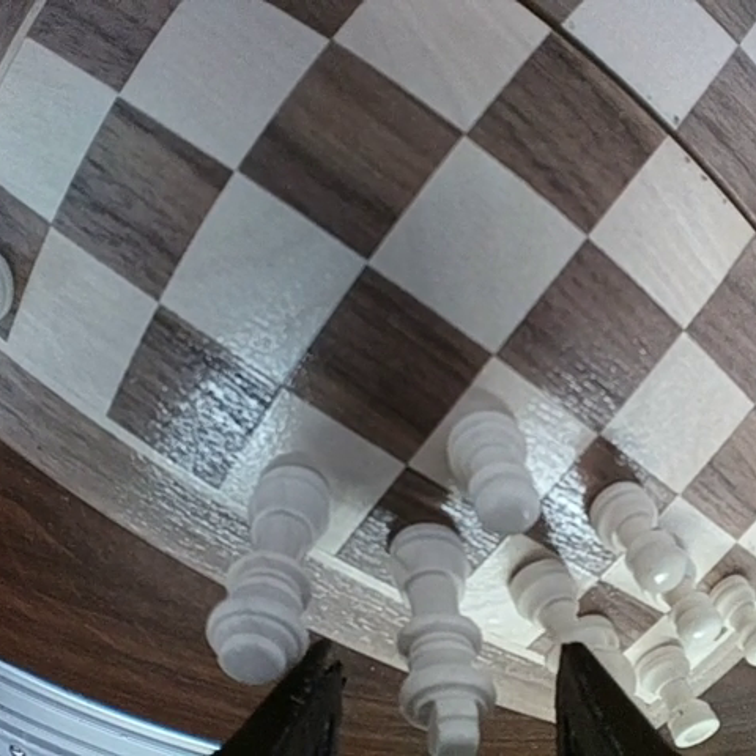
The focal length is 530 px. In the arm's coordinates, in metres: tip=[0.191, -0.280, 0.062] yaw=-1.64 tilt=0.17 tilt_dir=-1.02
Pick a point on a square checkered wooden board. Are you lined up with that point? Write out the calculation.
Square checkered wooden board: at (292, 227)
Going straight down, the gripper lands at: (433, 573)
Offset right in the picture ≈ -0.025 m
Offset up in the picture ≈ 0.079 m
Picture right, in the arm's axes = (cos(yaw), sin(yaw)) = (cos(-1.64), sin(-1.64)) = (-0.069, -0.998)
Picture up, in the arm's axes = (-sin(yaw), cos(yaw)) = (0.998, -0.069)
Move = offset right × picture right + offset up × picture up = -0.025 × (-0.069, -0.998) + 0.079 × (0.998, -0.069) = (0.081, 0.019) m
New position = tip + move = (0.191, -0.280) + (0.081, 0.019) = (0.272, -0.261) m
Length of the move = √(0.081² + 0.019²) = 0.083 m
Lined up (within 0.02 m)? 0.083 ≥ 0.02, so no
